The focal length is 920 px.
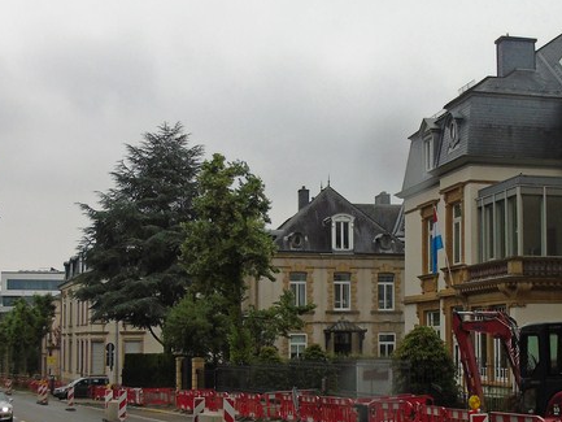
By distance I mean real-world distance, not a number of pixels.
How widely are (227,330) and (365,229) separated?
66.4 ft

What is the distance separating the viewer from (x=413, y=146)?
39.4 m

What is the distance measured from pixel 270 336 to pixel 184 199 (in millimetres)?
17362

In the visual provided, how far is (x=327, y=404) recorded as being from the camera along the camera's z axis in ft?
87.5

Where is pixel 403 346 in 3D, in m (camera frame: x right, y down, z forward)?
(3.86, 4.28, 28.82)

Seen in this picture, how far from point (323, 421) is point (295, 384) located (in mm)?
7097

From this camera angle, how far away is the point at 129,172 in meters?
58.2

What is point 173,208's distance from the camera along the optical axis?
5768cm

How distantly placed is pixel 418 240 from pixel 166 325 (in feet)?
45.3

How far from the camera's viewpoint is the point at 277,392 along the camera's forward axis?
1271 inches

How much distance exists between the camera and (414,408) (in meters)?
21.1

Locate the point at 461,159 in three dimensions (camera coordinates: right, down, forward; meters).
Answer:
(6.56, -1.86, 33.47)

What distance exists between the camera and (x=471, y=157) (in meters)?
33.2

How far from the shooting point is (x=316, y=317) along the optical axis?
5851 centimetres

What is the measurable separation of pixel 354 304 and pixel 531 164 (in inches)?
1077

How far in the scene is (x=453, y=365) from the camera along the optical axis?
92.1 ft

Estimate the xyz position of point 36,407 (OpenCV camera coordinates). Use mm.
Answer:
(-13242, 10713, 50557)
